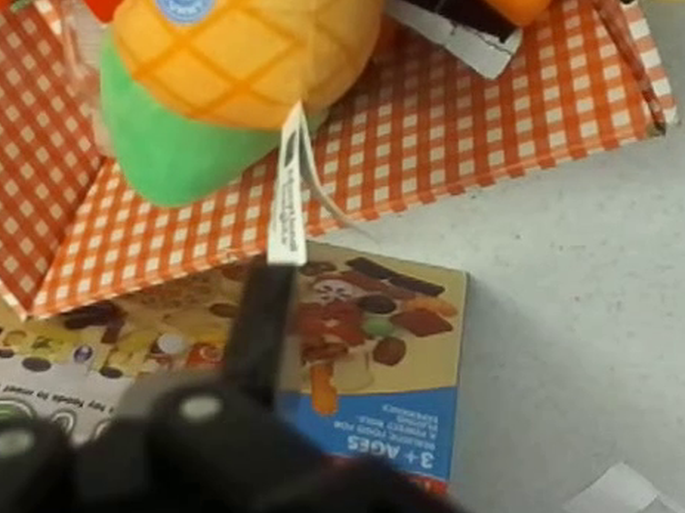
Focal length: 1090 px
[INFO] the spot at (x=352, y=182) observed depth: 0.387m
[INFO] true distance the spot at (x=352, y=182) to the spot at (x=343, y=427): 0.105m
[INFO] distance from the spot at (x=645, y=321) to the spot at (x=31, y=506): 0.449m
